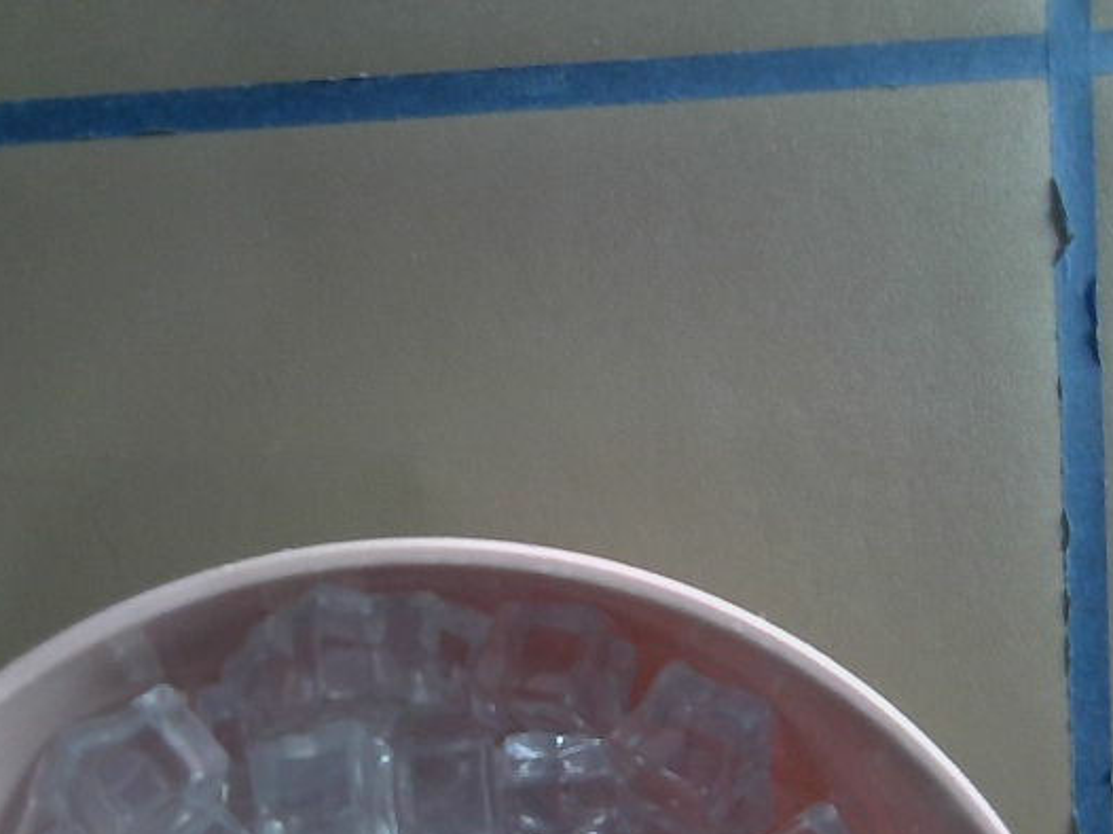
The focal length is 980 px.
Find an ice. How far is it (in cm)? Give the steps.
Location: (324, 782)
Edges: (258, 807), (393, 794)
Size in the image = sqrt((393 - 258)^2 + (807 - 794)^2) = 136 px
Physical size ≈ 2.4 cm
Distance = focal length * physical size / size in the image = 980 * 2.4 / 136 = 17.3 cm
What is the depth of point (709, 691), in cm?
18.4
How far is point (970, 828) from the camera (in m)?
0.139
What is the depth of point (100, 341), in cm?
23.2
